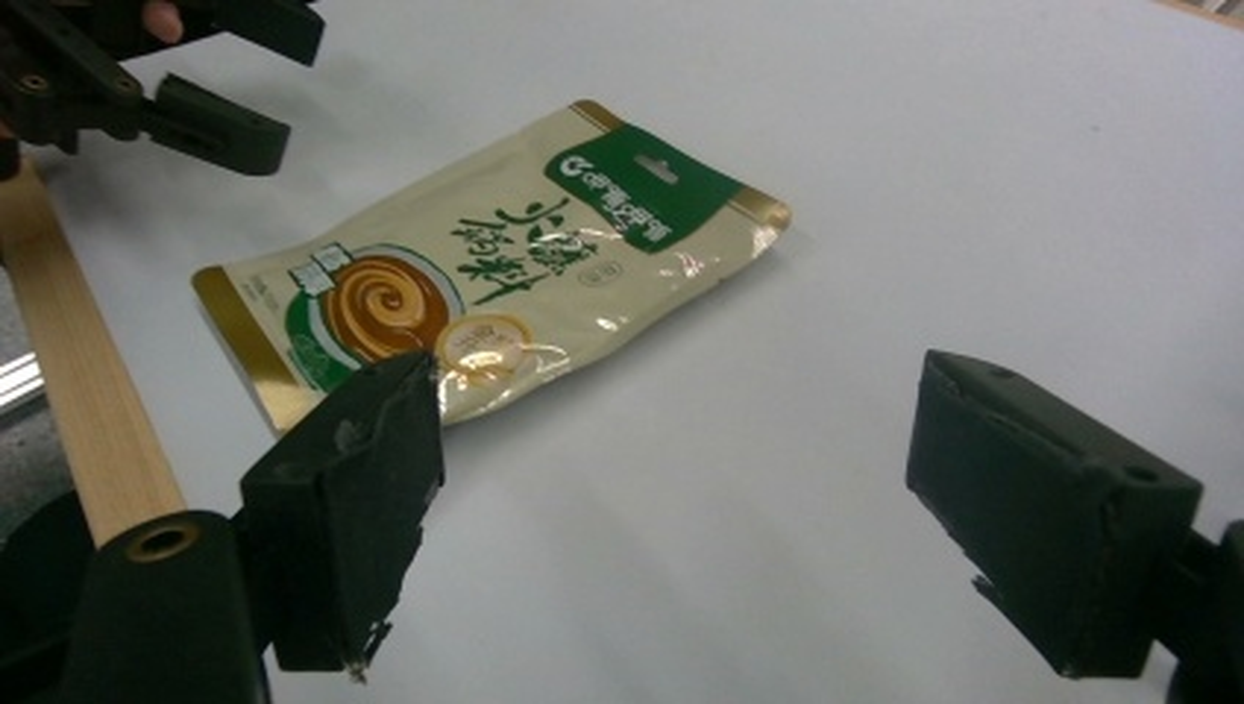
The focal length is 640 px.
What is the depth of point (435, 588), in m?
0.174
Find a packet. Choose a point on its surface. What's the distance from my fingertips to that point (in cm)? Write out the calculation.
Where the fingertips would meet: at (671, 388), depth ≈ 11.2 cm
Packet: at (514, 262), depth ≈ 23.0 cm
Ahead = object depth - fingertip depth = 23.0 - 11.2 = 11.8 cm
Right of the fingertips ≈ -4.7 cm
Down from the fingertips ≈ -3.8 cm
Distance = √(ahead² + right² + down²) = √(11.8² + (-4.7)² + (-3.8)²) = 13.3 cm
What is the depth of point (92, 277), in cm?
24.5
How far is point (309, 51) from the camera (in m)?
0.281
